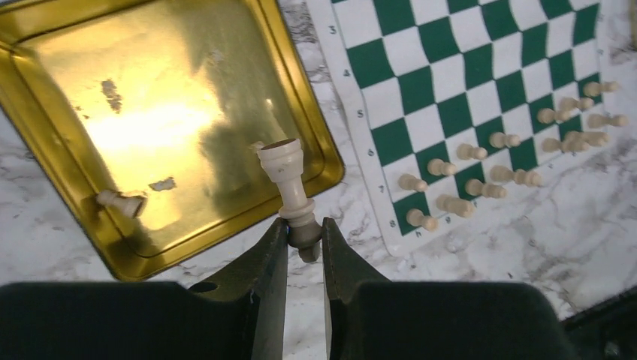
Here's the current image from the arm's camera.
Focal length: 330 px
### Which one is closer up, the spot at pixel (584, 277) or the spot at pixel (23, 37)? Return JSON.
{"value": "spot at pixel (23, 37)"}

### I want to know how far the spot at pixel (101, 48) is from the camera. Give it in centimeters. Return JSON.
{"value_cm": 22.3}

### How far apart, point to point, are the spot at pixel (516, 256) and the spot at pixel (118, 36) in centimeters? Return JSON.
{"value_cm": 44.3}

